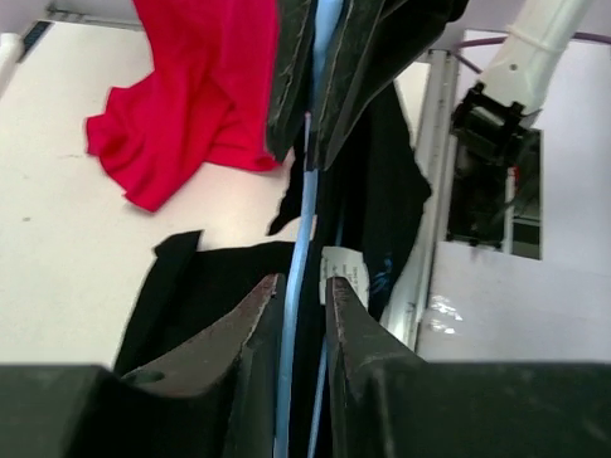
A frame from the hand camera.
- Depth to the spot at (187, 425), please. Reply in plain English.
- The range from the camera to the spot at (187, 425) is 6.1 cm.
- which one closer to camera, the spot at (439, 326) or the spot at (247, 111)? Reply in plain English.
- Looking at the spot at (439, 326) and the spot at (247, 111), what sits nearer the lens is the spot at (439, 326).
- Tell me how far into the scene the spot at (607, 301) sits, measured from the camera. Reply in plain English.
- In this image, the depth of the spot at (607, 301) is roughly 54.5 cm.
- What distance is the spot at (251, 361) from the camera at? Reply in plain English.
- The camera sees the spot at (251, 361) at a depth of 10.0 cm.
- Would you say the spot at (241, 360) is behind the spot at (52, 27), depth-wise, from the camera's view? Reply YES or NO.
- NO
- Length of the straight line joining the spot at (607, 301) and the spot at (247, 111)? Reply in plain English.
- Taking depth into account, the spot at (607, 301) and the spot at (247, 111) are 51.0 cm apart.
